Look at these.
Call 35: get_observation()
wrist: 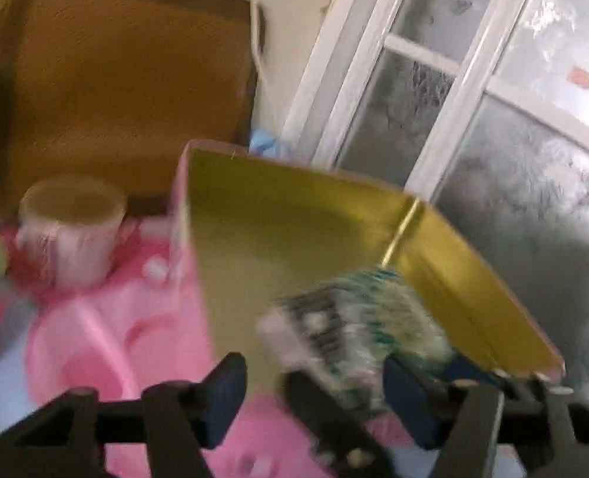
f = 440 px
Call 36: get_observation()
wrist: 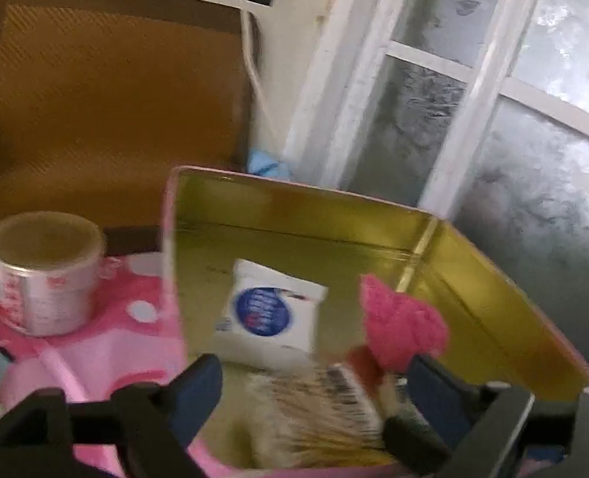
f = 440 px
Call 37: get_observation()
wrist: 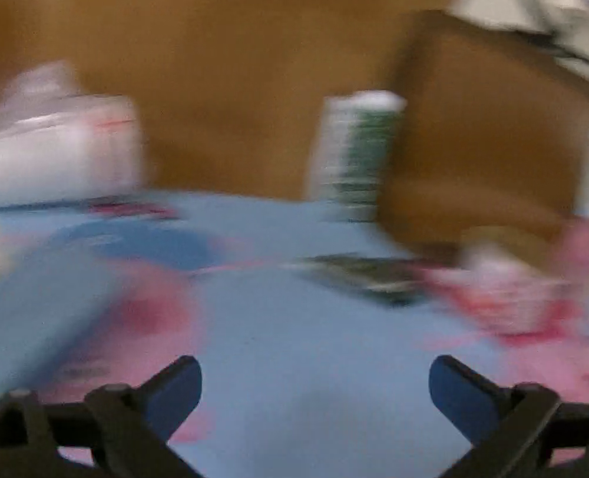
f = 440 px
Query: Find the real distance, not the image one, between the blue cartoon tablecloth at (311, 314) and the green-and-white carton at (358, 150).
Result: about 196mm
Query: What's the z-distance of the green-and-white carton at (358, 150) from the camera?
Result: about 403mm
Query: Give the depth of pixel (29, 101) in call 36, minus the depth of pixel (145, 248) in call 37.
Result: 76mm
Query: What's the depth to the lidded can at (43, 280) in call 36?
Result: about 234mm
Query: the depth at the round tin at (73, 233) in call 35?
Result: about 274mm
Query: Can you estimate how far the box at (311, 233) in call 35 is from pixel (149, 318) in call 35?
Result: about 223mm
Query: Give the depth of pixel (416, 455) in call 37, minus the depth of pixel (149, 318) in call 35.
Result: -113mm
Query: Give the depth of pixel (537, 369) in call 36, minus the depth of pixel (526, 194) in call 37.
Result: -196mm
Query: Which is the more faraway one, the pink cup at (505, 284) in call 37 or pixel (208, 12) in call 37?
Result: pixel (208, 12) in call 37
